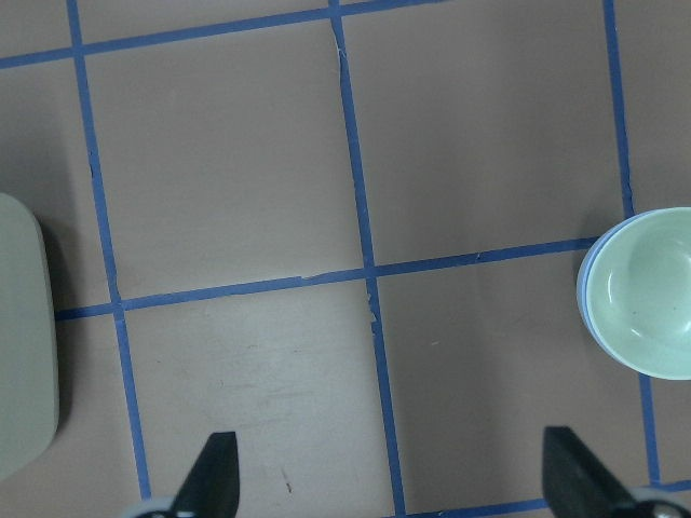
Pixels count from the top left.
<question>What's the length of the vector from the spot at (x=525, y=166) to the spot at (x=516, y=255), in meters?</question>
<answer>~0.081 m</answer>
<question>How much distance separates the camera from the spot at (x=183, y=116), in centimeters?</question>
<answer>~45.9 cm</answer>
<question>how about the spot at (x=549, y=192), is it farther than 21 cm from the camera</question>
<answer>yes</answer>
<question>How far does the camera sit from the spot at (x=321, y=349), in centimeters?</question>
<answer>~46.8 cm</answer>
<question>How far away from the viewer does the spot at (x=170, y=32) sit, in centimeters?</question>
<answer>~45.4 cm</answer>
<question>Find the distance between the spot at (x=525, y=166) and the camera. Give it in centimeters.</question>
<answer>~45.4 cm</answer>
